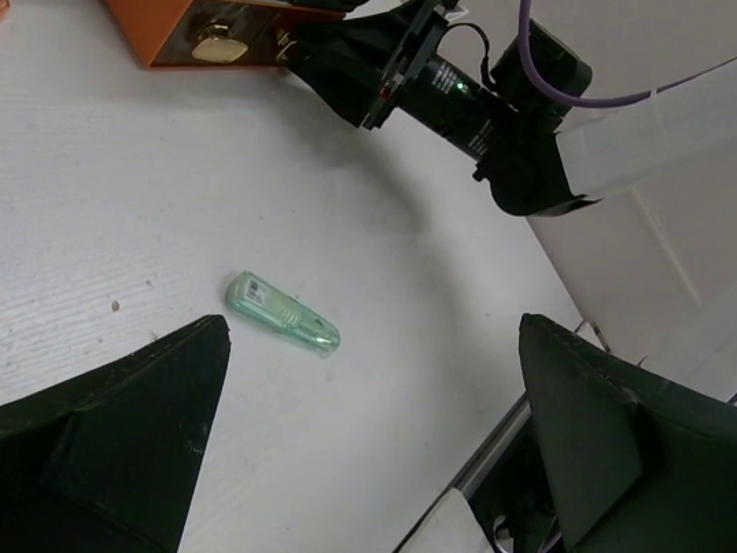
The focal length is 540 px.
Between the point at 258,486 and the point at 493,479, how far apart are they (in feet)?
0.69

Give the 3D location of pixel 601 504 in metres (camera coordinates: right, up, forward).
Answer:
(0.040, -0.039, 0.090)

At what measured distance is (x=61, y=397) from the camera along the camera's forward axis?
0.09m

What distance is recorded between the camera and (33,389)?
246mm

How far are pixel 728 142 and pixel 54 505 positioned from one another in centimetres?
40.1

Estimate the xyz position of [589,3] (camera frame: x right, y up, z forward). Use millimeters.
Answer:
(265, 328, 624)

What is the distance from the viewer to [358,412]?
1.220ft

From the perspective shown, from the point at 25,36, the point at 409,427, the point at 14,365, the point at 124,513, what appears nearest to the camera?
the point at 124,513

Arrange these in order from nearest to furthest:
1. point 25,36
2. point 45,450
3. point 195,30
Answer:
point 45,450 < point 25,36 < point 195,30

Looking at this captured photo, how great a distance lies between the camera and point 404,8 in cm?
42.0

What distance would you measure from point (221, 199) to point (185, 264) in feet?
0.20

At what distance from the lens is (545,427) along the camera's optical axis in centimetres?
12.3

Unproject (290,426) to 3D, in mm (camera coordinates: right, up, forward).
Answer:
(-47, -90, 329)

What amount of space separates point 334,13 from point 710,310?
0.36 meters

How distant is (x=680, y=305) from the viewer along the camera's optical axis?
653 mm

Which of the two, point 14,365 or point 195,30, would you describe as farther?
point 195,30

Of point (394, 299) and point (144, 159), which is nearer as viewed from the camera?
point (144, 159)

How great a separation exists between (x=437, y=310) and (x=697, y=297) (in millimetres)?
376

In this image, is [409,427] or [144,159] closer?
[144,159]

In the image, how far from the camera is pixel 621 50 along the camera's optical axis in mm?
618

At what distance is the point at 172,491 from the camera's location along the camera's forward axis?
11.5 centimetres

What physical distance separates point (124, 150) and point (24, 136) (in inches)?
2.12

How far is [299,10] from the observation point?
1.310ft
